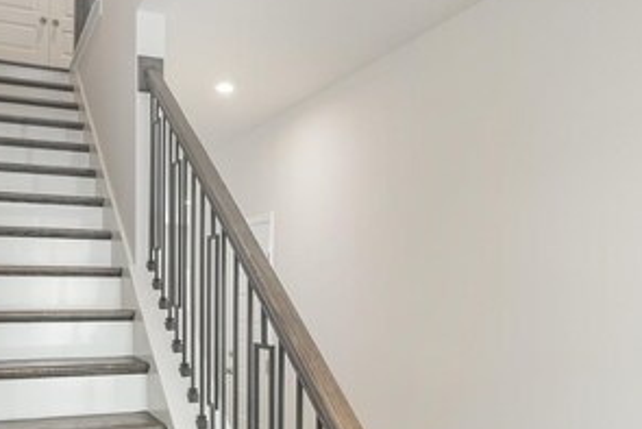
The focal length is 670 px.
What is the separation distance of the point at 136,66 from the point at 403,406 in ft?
6.11

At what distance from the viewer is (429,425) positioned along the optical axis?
2783 millimetres

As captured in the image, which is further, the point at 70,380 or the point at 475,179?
the point at 475,179

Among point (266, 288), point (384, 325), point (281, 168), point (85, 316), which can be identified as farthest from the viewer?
point (281, 168)

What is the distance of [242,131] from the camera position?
15.3ft

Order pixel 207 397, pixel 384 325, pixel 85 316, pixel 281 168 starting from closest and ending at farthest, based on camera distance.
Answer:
pixel 207 397 → pixel 85 316 → pixel 384 325 → pixel 281 168

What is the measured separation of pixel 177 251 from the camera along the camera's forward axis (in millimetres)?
2505

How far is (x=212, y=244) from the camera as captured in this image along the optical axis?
6.77ft

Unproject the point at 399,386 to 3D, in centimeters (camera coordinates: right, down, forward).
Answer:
(35, 80, 301)

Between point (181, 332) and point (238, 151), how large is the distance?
2.68 metres

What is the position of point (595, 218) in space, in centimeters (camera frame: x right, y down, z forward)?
(86, 2, 218)

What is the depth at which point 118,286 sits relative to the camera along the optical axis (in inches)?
108

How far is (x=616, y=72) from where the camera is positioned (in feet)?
7.10

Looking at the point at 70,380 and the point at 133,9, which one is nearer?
the point at 70,380

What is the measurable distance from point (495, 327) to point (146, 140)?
5.13 feet

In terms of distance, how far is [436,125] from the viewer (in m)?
2.93

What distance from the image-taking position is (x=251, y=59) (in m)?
3.30

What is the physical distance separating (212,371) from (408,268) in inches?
50.0

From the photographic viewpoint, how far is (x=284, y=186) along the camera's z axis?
4.20 metres

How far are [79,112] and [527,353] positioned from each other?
115 inches

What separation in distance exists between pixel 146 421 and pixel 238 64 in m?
1.89

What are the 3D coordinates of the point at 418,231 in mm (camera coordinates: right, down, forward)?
(425, 89, 2979)

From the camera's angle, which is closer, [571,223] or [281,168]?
[571,223]
